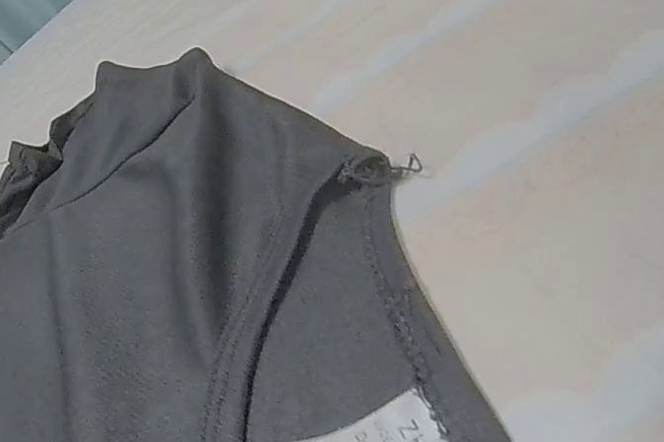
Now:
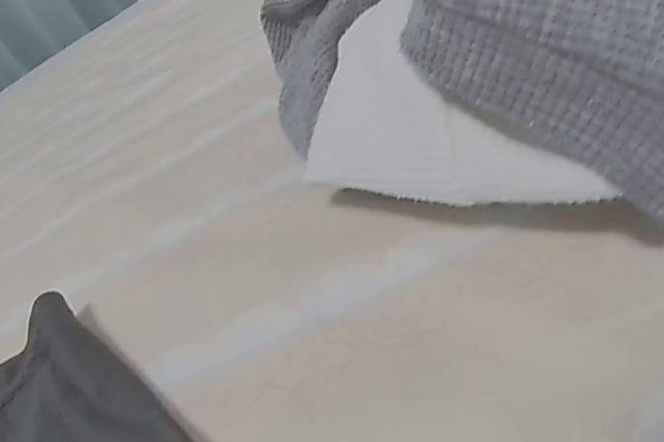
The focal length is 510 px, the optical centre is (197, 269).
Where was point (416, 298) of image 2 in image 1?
[260, 7]
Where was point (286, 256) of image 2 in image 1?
[215, 16]
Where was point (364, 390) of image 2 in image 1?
[235, 37]
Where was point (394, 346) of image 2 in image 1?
[249, 22]
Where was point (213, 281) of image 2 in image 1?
[184, 36]
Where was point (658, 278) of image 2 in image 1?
out of view
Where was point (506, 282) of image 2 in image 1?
out of view
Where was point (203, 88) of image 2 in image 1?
out of view
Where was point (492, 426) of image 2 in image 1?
[274, 26]
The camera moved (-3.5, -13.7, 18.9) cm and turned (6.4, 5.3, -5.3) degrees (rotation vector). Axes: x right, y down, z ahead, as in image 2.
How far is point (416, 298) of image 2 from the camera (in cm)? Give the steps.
Same point in image 1: (260, 7)
Lens distortion: too large to triangulate
Depth by eye ≈ 13.4 cm
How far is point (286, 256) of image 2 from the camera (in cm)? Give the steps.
Same point in image 1: (215, 16)
Lens distortion: too large to triangulate
Depth by eye ≈ 17.3 cm
